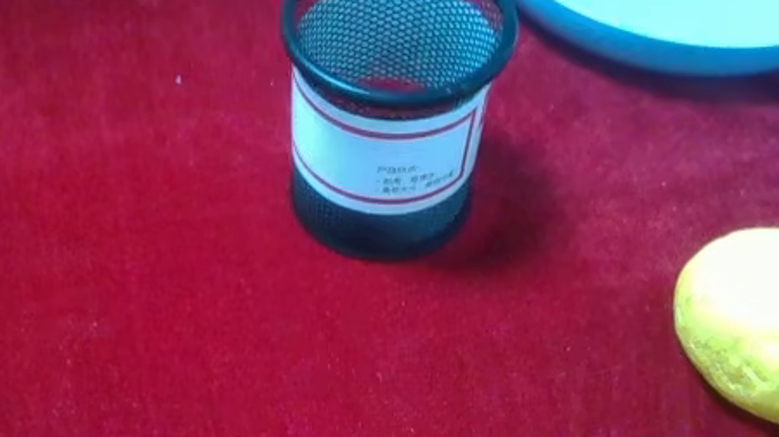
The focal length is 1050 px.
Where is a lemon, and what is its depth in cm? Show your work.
Position in the image: (746, 285)
Opposite edges: (743, 229), (743, 408)
Size in the image = 408 − 229 = 179 px
Actual size ≈ 6.9 cm
Distance from the camera = focal length × actual size / size in the image = 1050 × 6.9 / 179 = 40.5 cm
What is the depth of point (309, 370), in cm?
43.3
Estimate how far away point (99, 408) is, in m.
0.426
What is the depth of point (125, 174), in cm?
49.3
